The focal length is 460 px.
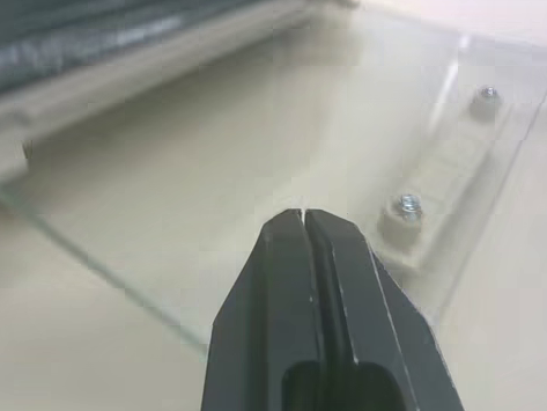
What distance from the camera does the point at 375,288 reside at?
68 millimetres

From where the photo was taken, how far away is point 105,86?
0.172 metres

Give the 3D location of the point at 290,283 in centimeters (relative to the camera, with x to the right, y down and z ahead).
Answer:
(0.3, 1.2, 6.8)

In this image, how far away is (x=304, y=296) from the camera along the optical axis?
0.216ft

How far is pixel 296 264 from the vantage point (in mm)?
72

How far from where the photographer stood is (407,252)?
0.501 ft

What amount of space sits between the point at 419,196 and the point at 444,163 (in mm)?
30

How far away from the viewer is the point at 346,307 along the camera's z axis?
64 mm

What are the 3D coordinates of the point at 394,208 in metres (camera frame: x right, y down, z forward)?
(0.042, 0.001, 0.160)

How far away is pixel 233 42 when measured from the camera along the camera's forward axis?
0.228 meters

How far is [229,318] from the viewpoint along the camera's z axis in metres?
0.067

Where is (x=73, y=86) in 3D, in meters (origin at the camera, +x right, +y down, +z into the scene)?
(-0.074, -0.044, 0.166)

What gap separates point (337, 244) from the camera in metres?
0.076
